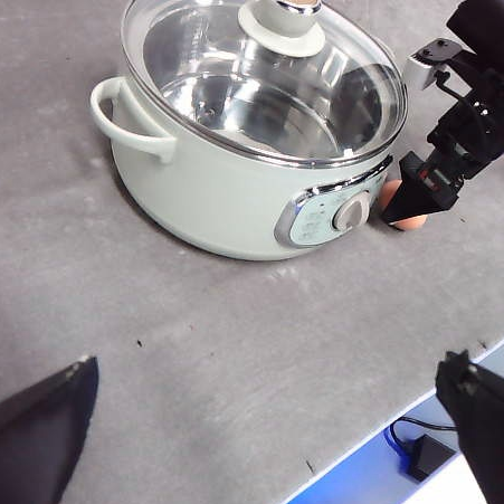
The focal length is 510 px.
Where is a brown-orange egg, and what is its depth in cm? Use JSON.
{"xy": [409, 222], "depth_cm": 52.7}
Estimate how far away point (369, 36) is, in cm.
48.0
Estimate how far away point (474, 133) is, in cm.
41.9
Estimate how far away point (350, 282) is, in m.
0.49
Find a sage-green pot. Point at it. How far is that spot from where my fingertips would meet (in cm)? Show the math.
Where the fingertips would meet: at (270, 371), depth ~ 13.3 cm
Sage-green pot: at (241, 168), depth ~ 35.8 cm
Forward = object depth - fingertip depth = 35.8 - 13.3 = 22.5 cm
Right of the fingertips ~ -2.0 cm
Down from the fingertips ~ -9.8 cm
Total distance = sqrt(forward**2 + right**2 + down**2) = sqrt(22.5**2 + (-2.0)**2 + (-9.8)**2) = 24.6 cm
